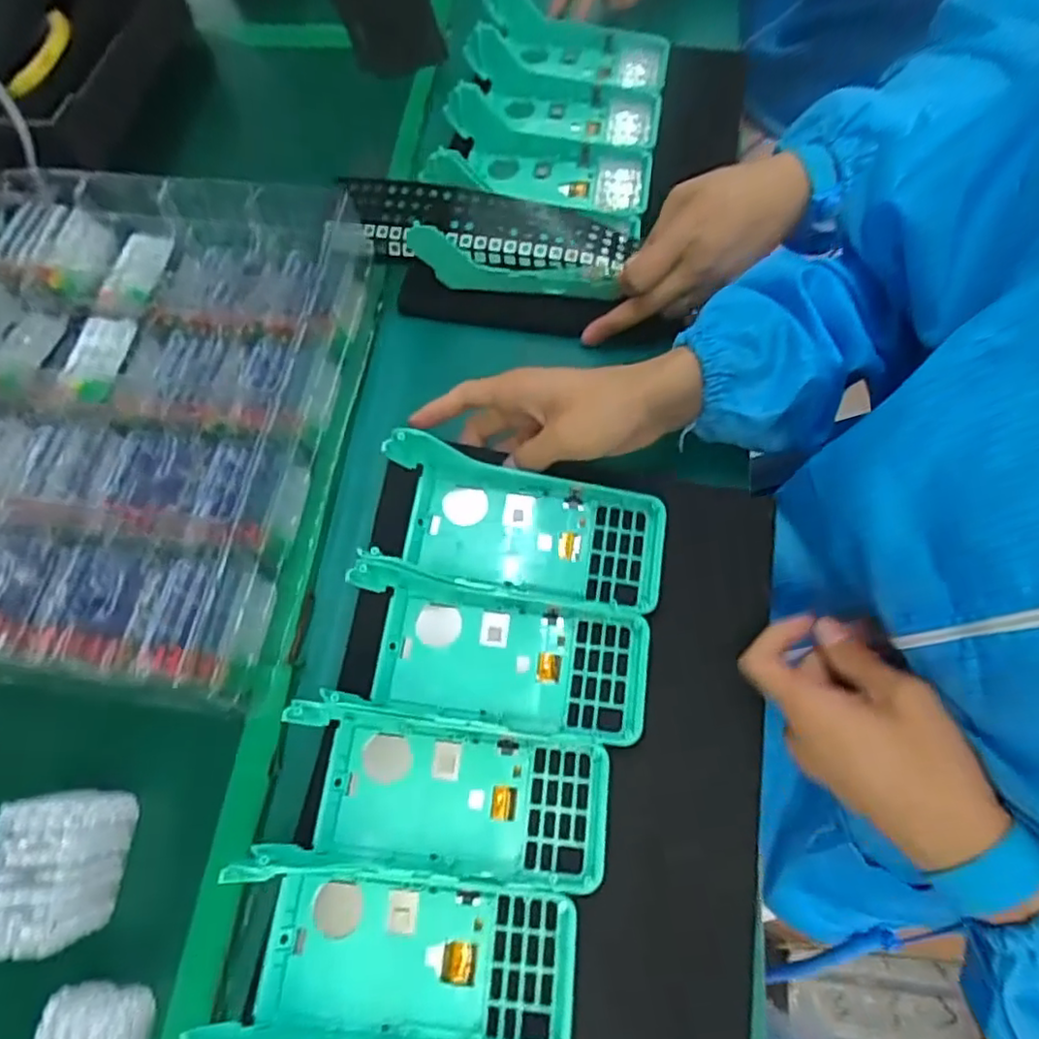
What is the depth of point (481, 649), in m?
0.36
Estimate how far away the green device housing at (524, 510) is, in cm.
38.2
